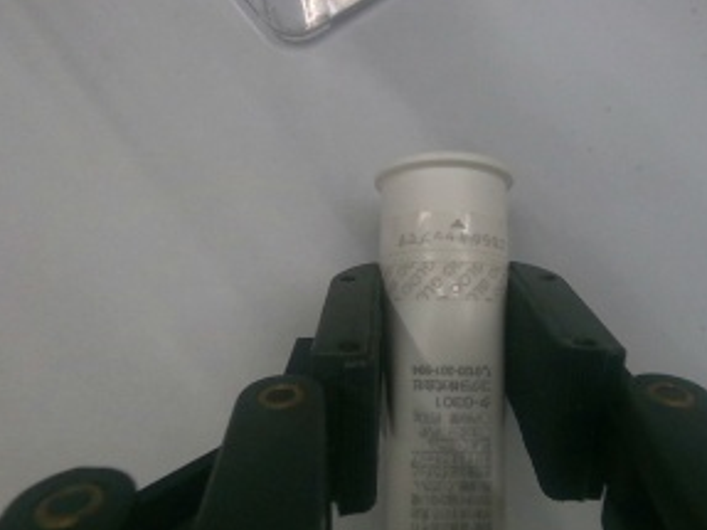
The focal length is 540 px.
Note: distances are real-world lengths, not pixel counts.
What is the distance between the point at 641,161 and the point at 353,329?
0.292 ft

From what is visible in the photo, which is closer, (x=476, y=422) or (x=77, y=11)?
(x=476, y=422)

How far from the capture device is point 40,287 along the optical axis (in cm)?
11.3

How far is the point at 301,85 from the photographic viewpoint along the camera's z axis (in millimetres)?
124

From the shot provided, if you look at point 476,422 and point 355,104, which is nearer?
point 476,422

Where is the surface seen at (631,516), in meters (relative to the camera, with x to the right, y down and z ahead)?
(0.033, 0.030, 0.061)

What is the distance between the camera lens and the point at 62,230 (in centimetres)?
11.6

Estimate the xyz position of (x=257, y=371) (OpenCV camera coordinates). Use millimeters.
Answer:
(-19, 21, 109)

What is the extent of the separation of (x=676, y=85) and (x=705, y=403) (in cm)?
9.5

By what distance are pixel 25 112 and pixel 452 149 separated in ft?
0.310

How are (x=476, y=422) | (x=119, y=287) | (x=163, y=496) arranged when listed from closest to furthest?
(x=163, y=496), (x=476, y=422), (x=119, y=287)

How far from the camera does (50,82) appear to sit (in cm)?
12.4

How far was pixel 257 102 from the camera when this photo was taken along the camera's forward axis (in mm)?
123

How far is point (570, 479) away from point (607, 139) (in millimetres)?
84

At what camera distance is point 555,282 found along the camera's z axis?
0.081m

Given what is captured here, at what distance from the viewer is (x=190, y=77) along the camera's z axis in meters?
0.124

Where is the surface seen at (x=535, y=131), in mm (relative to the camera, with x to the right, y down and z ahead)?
(42, -31, 122)

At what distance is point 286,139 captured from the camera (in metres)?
0.121

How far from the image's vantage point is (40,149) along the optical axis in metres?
0.120

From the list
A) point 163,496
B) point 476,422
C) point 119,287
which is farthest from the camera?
point 119,287

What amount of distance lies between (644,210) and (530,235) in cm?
2.8

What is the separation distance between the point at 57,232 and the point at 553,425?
0.104 meters

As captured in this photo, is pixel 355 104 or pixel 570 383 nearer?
pixel 570 383
